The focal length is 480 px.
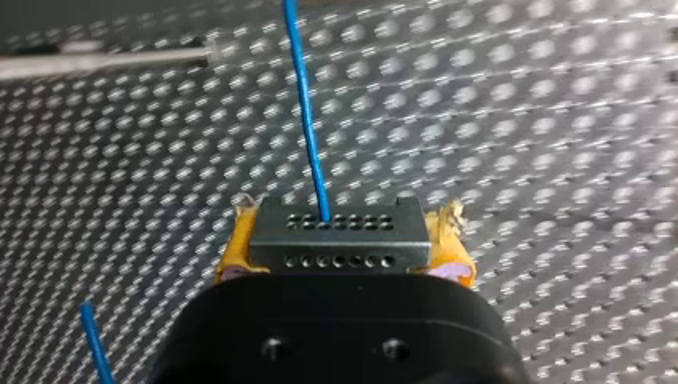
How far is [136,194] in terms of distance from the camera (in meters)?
0.366

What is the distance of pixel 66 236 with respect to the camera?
0.406 m

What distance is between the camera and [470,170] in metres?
0.281

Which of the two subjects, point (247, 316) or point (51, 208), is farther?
point (51, 208)

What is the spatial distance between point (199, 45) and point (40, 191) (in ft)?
0.661

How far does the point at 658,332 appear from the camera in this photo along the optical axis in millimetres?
279

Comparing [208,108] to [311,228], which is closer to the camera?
[311,228]

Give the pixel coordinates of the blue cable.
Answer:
(306, 104)

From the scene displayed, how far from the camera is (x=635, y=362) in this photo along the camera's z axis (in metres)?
0.289

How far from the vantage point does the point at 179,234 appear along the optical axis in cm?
36.7

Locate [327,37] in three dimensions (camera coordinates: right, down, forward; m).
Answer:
(-0.006, -0.094, 0.282)

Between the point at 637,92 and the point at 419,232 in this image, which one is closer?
the point at 419,232

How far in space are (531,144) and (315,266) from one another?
0.194m

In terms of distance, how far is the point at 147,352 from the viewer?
423 mm

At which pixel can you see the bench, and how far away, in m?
(562, 120), 0.257 m

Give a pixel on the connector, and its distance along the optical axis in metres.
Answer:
(336,229), 0.117 metres

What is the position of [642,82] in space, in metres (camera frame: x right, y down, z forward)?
(0.152, -0.058, 0.240)

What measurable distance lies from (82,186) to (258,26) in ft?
0.661

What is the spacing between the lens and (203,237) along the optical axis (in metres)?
0.361

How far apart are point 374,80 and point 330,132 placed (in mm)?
43
